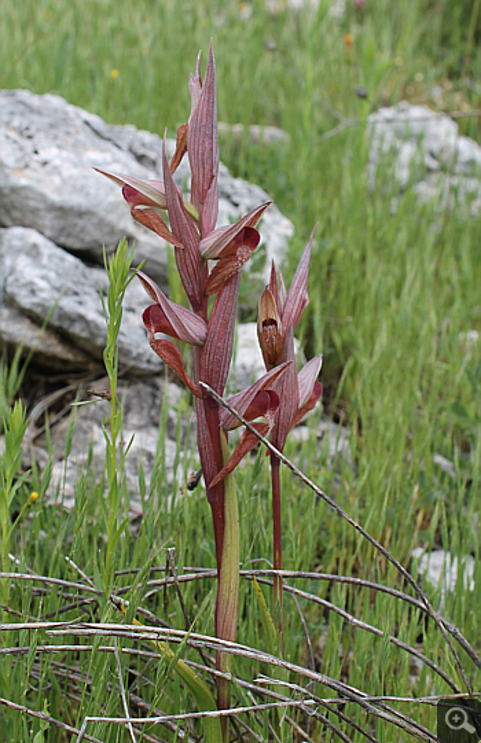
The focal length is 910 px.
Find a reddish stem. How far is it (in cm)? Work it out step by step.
Pixel: (278, 547)
Opposite edges: (272, 455), (282, 654)
Apparent size = sqrt((282 - 272)**2 + (654 - 455)**2) = 199 px
Actual size ~ 9.2 cm
Distance from the camera = focal length * actual size / apparent size = 910 * 9.2 / 199 = 42.1 cm
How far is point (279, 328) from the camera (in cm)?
40.6
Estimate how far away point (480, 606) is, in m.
0.55
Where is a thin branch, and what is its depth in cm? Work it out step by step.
Pixel: (353, 525)
Opposite edges: (202, 382), (472, 692)
Apparent size = sqrt((472 - 202)**2 + (692 - 382)**2) = 411 px
Actual size ~ 18.1 cm
Distance from the camera = focal length * actual size / apparent size = 910 * 18.1 / 411 = 40.1 cm
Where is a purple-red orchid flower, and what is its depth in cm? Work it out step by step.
Pixel: (210, 326)
Opposite edges: (210, 46), (227, 705)
Apparent size = sqrt((227 - 210)**2 + (705 - 46)**2) = 659 px
Actual size ~ 28.1 cm
Distance from the camera = focal length * actual size / apparent size = 910 * 28.1 / 659 = 38.8 cm
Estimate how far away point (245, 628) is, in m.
0.52
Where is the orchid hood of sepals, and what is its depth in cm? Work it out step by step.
Pixel: (204, 146)
Opposite edges: (205, 234), (210, 44)
Apparent size = sqrt((210 - 205)**2 + (234 - 44)**2) = 190 px
Actual size ~ 8.0 cm
Distance from the camera = focal length * actual size / apparent size = 910 * 8.0 / 190 = 38.3 cm
